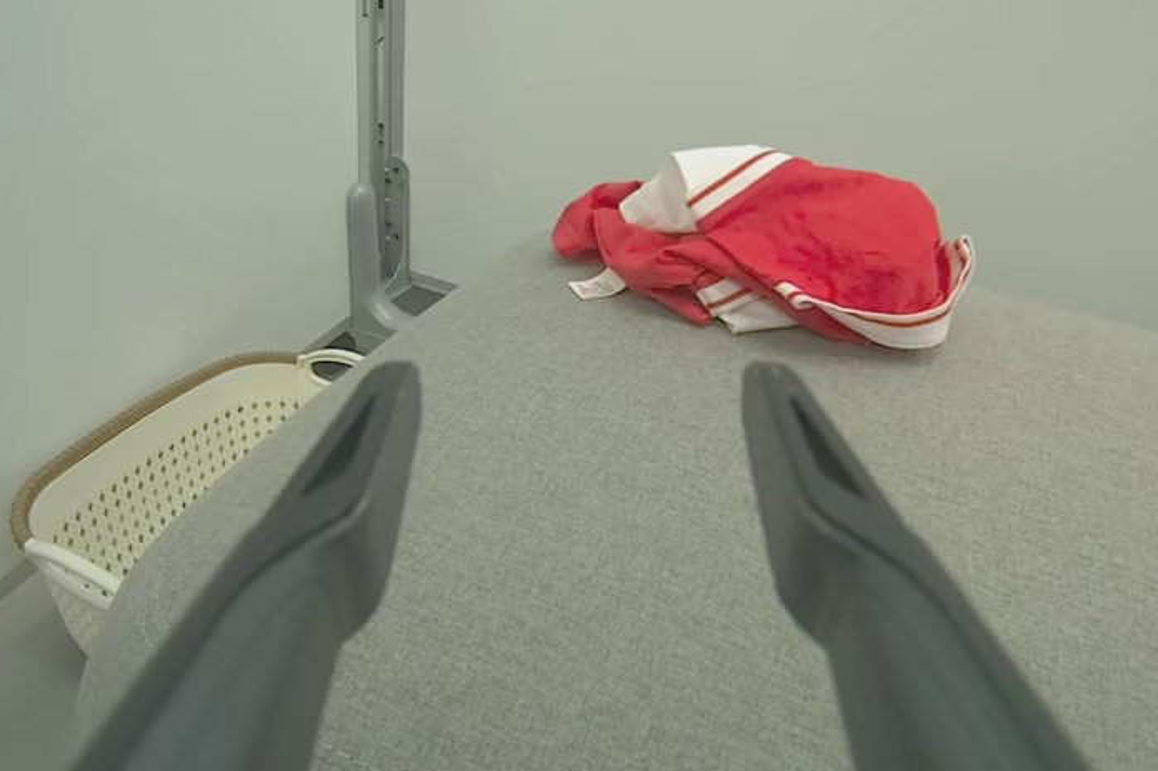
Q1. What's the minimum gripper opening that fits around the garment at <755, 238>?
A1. 0.100 m

